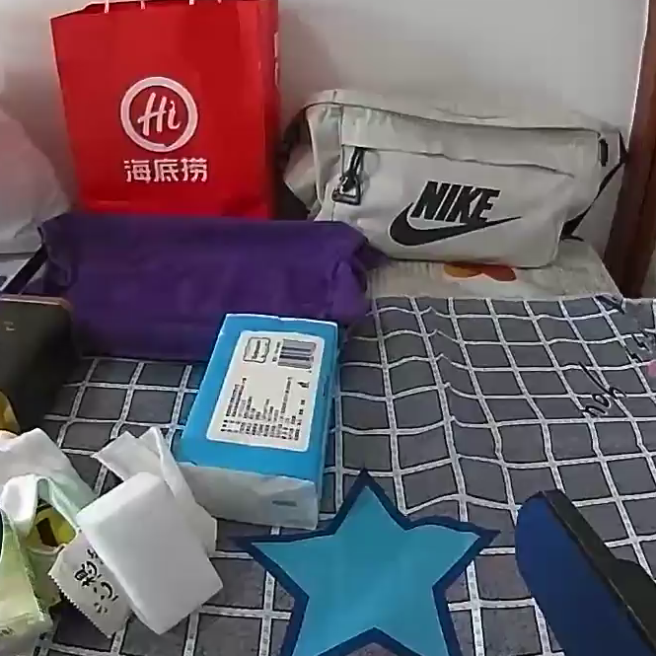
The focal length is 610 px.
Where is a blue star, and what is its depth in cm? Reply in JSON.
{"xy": [370, 578], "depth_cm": 34.2}
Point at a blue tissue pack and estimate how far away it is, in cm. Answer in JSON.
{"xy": [255, 436], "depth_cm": 37.5}
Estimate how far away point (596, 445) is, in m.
0.419
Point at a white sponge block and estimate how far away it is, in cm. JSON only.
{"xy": [134, 525], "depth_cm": 30.0}
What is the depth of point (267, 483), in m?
0.357
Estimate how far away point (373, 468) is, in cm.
42.3
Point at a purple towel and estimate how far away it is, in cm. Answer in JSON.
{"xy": [150, 284], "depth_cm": 61.9}
